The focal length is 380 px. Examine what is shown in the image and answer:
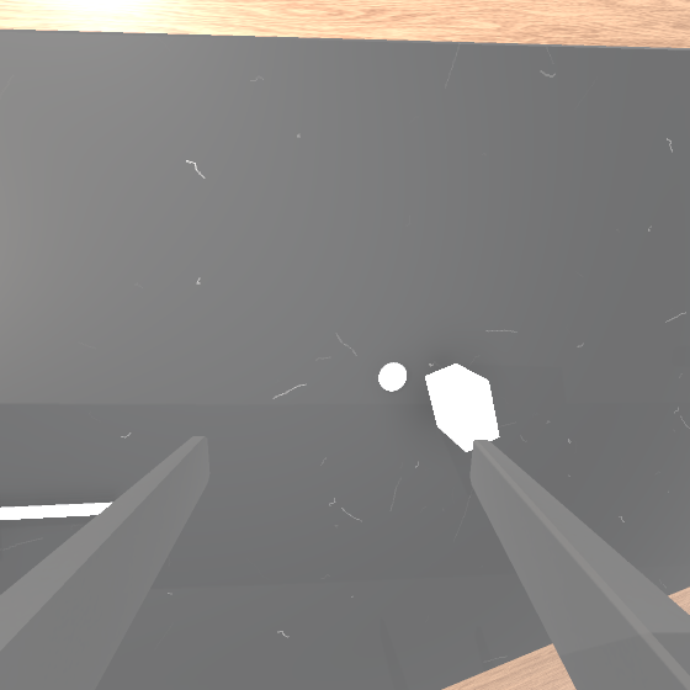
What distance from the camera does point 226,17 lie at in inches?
28.08

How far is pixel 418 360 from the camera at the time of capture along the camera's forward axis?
0.25 metres

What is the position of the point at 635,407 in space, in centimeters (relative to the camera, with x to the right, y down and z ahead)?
(24.7, 5.3, 32.0)

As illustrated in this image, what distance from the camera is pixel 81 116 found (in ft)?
0.57

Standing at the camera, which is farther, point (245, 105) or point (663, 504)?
point (663, 504)

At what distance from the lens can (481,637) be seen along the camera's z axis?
1.113ft

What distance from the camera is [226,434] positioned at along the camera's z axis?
230 millimetres

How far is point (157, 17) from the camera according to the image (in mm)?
686

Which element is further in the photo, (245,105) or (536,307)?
(536,307)

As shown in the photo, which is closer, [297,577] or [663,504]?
[297,577]

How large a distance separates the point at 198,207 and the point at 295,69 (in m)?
0.09

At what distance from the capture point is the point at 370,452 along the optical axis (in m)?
0.26

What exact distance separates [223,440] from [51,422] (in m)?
0.09

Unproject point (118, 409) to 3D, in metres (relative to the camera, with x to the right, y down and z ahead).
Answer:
(-0.126, 0.036, 0.210)

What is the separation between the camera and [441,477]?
0.28 metres

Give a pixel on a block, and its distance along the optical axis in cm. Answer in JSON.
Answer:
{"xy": [462, 405], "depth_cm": 22.7}

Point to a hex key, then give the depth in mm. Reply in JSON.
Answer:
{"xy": [52, 510], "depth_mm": 208}

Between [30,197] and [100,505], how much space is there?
6.55 inches

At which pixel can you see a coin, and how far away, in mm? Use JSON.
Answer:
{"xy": [392, 376], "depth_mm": 248}

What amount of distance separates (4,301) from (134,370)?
0.217ft
